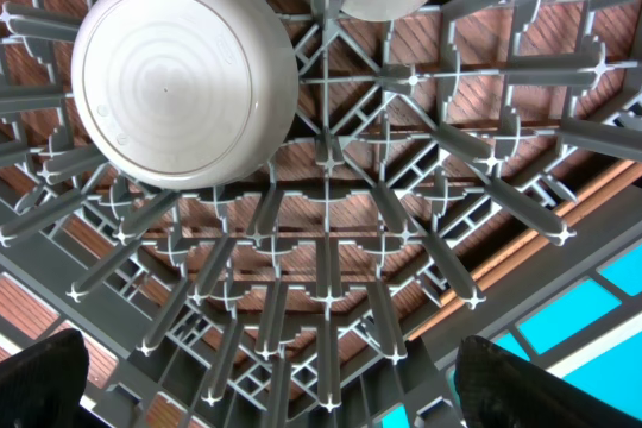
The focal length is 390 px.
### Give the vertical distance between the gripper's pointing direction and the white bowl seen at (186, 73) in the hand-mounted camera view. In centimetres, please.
Up 5.3 cm

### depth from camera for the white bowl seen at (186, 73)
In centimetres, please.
17.4 cm

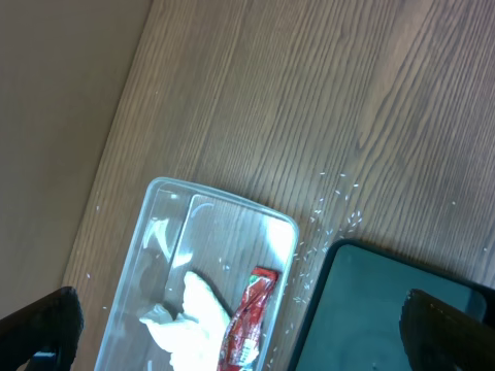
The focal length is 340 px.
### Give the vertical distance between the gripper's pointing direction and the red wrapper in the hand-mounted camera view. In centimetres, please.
Down 28.3 cm

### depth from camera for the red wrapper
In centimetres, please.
40.6 cm

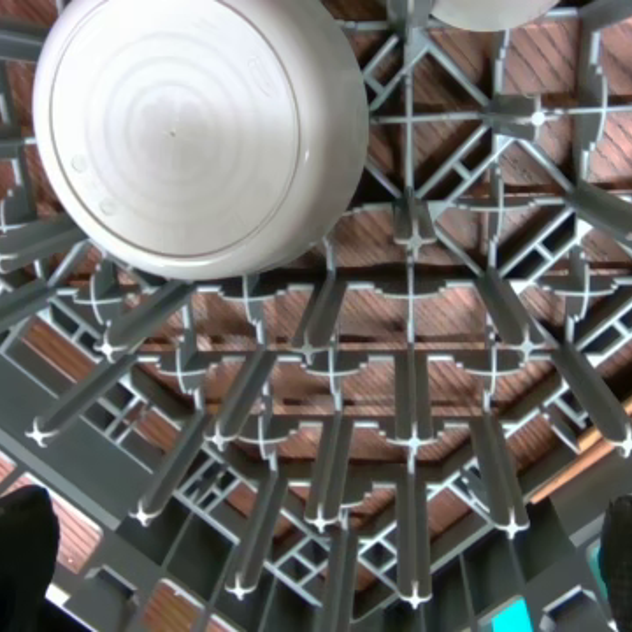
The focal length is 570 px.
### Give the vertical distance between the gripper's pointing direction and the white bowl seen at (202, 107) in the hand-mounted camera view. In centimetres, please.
Up 5.3 cm

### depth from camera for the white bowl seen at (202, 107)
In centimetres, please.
17.4 cm

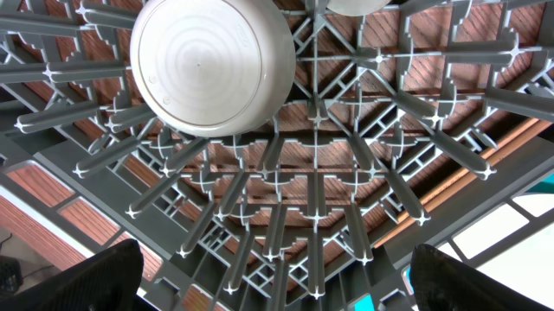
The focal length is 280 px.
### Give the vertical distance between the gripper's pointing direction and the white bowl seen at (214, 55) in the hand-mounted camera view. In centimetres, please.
Up 5.2 cm

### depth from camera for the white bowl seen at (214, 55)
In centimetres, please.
17.4 cm

